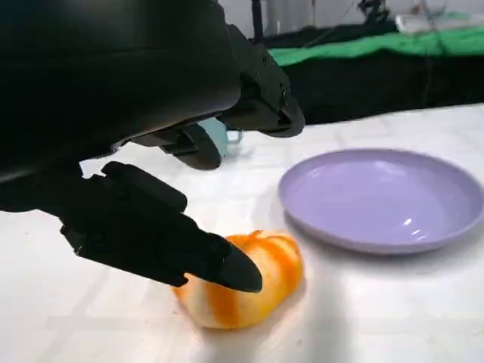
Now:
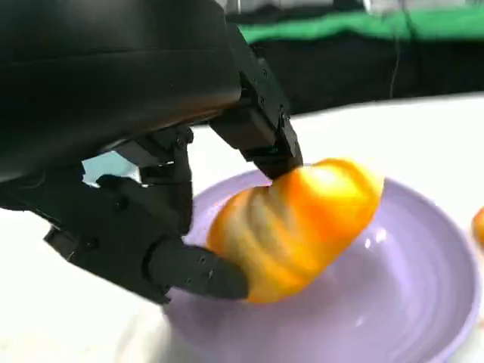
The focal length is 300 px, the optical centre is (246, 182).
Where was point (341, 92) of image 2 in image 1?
[380, 101]
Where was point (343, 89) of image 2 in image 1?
[382, 99]
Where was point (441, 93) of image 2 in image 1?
[469, 100]
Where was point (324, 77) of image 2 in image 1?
[366, 89]
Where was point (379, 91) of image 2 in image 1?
[413, 100]
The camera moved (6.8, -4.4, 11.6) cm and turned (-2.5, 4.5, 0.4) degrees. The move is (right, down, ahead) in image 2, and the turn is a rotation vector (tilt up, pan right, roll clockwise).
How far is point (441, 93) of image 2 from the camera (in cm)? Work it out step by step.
Same point in image 1: (469, 100)
Lens distortion: small
Without the rotation = (469, 100) rotated by (2.5, -4.5, -0.4) degrees = (436, 89)
Parallax in x = 436 - 441 = -5 px, too small to triangulate
Estimated depth ≈ 54.1 cm
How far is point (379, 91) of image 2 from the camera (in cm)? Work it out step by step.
Same point in image 1: (413, 100)
Lens distortion: small
Without the rotation = (413, 100) rotated by (2.5, -4.5, -0.4) degrees = (385, 88)
Parallax in x = 385 - 379 = 6 px, too small to triangulate
Estimated depth ≈ 56.1 cm
